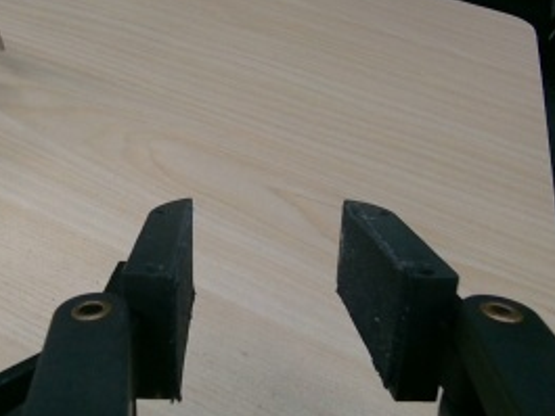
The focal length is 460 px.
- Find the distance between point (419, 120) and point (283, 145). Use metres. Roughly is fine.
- It's about 0.10 metres.
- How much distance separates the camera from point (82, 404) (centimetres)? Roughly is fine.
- Looks like 5 centimetres.
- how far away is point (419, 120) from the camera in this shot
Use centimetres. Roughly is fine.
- About 30 centimetres.
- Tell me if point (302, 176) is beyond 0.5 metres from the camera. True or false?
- false
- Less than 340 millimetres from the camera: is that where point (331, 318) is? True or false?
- true
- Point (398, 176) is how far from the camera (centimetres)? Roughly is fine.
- It's 26 centimetres away.
